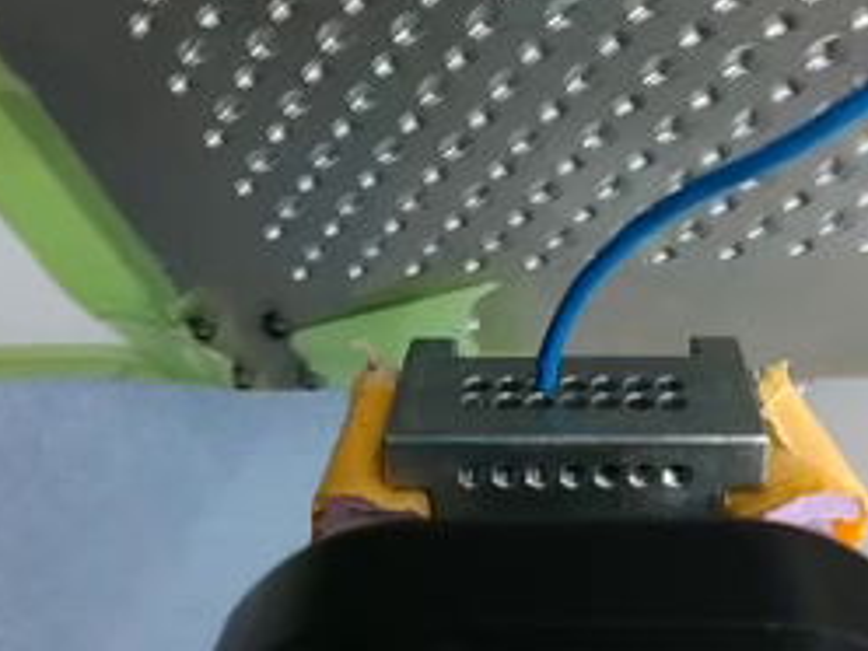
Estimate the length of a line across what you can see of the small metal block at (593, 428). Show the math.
Actual size: about 3.8 cm
Endpoints: (390, 428), (761, 428)
Size in pixels = 761 - 390 = 371 px
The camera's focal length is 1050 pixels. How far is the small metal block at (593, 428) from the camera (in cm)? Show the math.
Depth = focal length * actual size / size in pixels = 1050 * 3.8 / 371 = 10.8 cm
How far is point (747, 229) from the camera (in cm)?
30.5
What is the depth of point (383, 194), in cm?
31.2
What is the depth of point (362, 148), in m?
0.299
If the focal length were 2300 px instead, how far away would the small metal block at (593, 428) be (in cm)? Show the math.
Depth = focal length * actual size / size in pixels = 2300 * 3.8 / 371 = 23.6 cm
